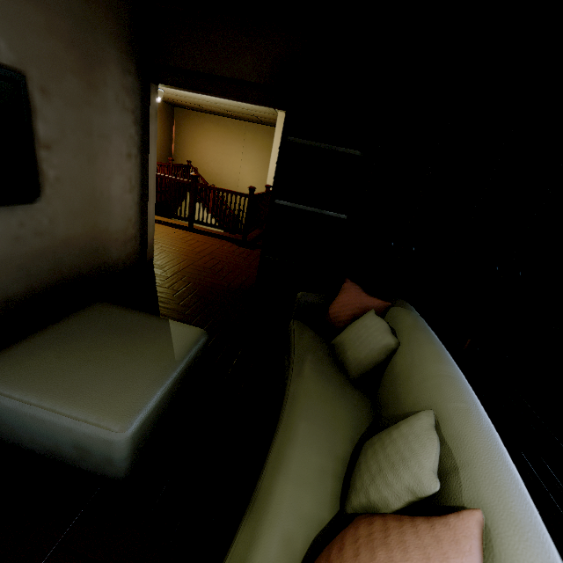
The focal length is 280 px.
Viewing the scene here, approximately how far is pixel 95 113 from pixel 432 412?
3.39 m

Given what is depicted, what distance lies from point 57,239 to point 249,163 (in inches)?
378

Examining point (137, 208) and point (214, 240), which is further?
point (214, 240)

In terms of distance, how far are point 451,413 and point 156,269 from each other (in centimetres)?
358

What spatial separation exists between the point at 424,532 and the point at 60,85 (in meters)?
3.35

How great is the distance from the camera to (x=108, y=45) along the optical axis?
2514 mm

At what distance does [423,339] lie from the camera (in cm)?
151

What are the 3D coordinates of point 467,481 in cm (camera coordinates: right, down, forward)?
(55, 59, 83)

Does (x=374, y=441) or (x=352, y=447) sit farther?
(x=352, y=447)

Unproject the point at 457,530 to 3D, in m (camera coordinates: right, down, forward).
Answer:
(0.44, 0.62, 0.70)

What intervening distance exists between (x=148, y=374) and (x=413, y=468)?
134 cm

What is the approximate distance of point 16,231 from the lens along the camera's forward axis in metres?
2.15

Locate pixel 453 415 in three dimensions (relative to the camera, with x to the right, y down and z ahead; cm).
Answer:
(64, 50, 104)

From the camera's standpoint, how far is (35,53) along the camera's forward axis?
1.98 m

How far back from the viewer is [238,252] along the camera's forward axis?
16.6 ft

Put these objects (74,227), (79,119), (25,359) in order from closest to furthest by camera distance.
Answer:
(25,359), (79,119), (74,227)

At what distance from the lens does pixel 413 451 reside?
93cm

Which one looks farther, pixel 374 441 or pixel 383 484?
pixel 374 441

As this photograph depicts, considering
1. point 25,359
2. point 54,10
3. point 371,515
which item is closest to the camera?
point 371,515

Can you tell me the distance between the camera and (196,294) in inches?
131

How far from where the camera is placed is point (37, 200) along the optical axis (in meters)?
2.24

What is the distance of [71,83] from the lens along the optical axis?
2.28m

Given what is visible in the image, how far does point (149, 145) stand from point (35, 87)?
1.28 meters
